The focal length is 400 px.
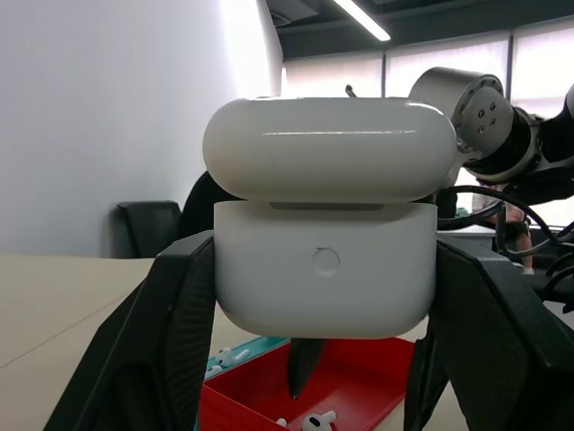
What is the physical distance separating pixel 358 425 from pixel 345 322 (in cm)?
21.3

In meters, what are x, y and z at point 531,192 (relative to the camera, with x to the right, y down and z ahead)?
(0.214, -0.020, 0.342)

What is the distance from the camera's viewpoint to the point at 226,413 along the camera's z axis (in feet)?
0.721

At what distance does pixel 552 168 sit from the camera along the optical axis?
32.5 cm

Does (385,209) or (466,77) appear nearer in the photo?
(385,209)

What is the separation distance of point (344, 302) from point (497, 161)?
0.956 feet

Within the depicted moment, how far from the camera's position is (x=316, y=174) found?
76 mm

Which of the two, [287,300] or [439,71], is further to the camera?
[439,71]

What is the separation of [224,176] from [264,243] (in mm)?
17

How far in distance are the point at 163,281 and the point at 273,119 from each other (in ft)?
0.121

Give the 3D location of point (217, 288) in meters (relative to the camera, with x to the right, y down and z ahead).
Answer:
(-0.016, 0.017, 0.090)

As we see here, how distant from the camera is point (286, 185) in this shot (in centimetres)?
7.9

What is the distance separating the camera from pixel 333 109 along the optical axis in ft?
0.254

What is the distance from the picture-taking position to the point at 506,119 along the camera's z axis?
0.979 ft

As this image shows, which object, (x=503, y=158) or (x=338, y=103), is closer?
(x=338, y=103)

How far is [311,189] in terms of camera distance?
0.257 feet

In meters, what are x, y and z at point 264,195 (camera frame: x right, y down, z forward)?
(-0.005, -0.004, 0.082)

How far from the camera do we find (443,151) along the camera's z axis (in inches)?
2.97

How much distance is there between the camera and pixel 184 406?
0.233ft
